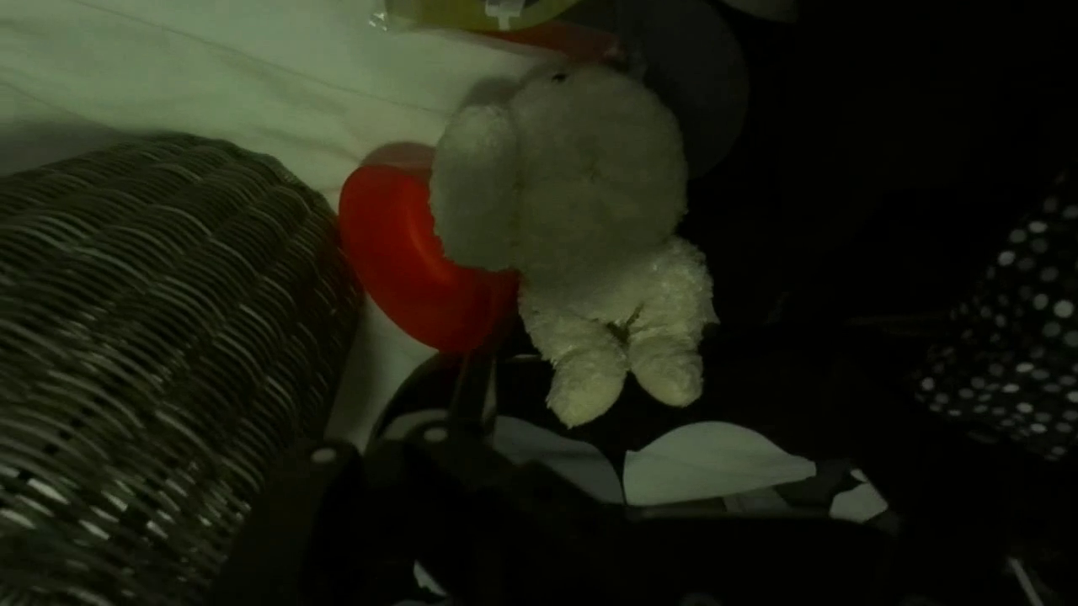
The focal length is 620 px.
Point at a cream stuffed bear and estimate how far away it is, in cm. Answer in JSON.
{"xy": [559, 162], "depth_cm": 27.2}
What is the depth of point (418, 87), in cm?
34.3
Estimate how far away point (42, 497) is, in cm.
18.1
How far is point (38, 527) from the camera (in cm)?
17.9
